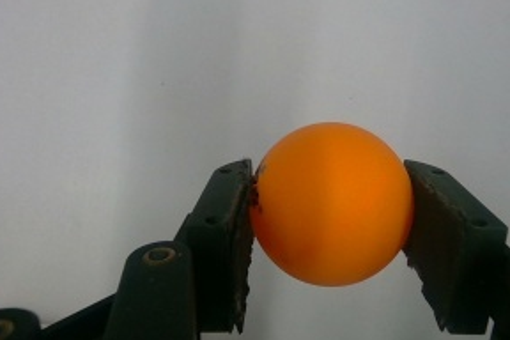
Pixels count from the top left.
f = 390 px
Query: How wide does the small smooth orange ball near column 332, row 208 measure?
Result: approximately 0.033 meters
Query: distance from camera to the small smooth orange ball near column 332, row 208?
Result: approximately 0.073 meters
